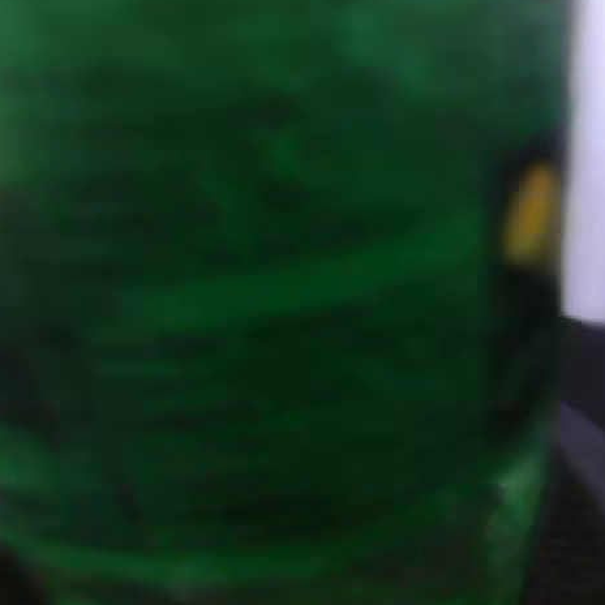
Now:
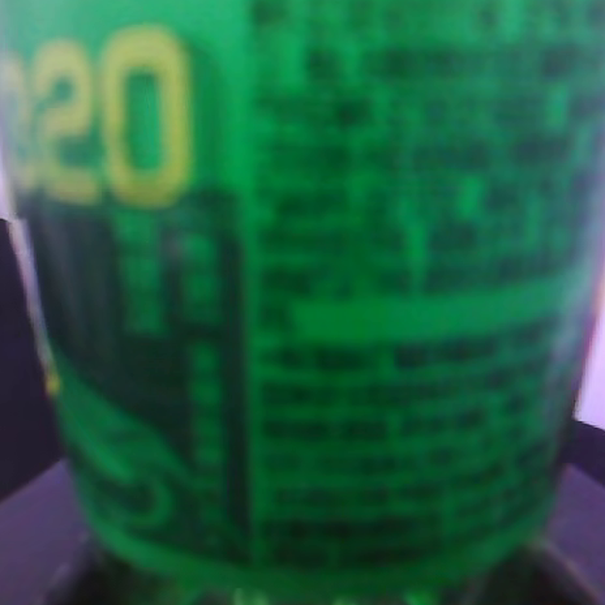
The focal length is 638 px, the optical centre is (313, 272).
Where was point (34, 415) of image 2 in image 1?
out of view
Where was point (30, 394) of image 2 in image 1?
out of view
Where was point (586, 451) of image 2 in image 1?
[592, 381]
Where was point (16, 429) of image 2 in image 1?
out of view
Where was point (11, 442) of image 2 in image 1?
out of view
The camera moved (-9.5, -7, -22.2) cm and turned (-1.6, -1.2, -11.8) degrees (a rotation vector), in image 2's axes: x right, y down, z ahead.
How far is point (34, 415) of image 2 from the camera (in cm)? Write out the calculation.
Match in image 1: out of view, so can't triangulate
Depth ≈ 40.8 cm
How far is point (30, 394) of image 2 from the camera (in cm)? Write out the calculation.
Match in image 1: out of view, so can't triangulate
Depth ≈ 42.4 cm
